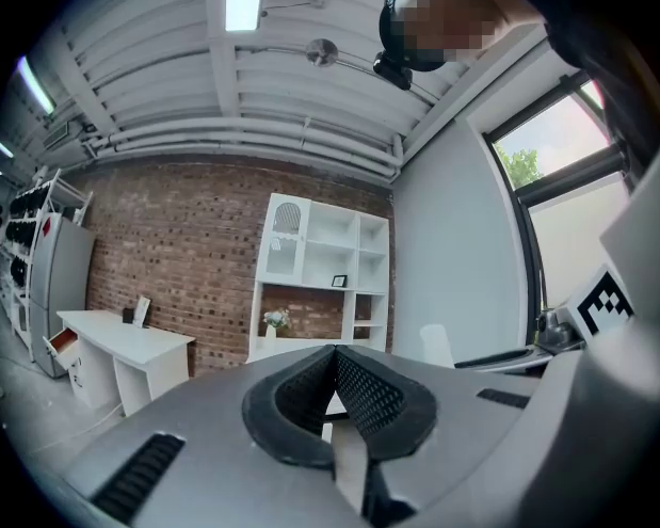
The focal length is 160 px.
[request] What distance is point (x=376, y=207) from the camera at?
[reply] That's 1.853m.
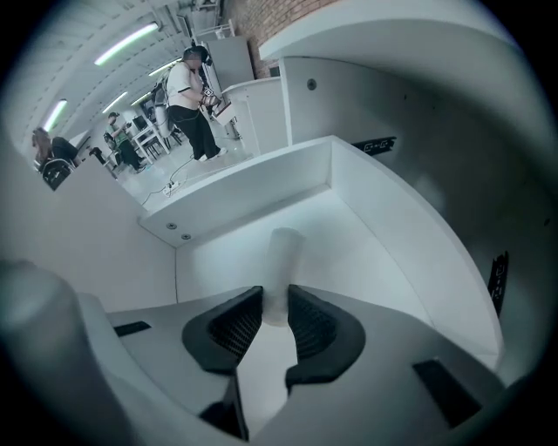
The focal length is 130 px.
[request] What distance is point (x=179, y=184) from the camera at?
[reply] That's 1.405m.
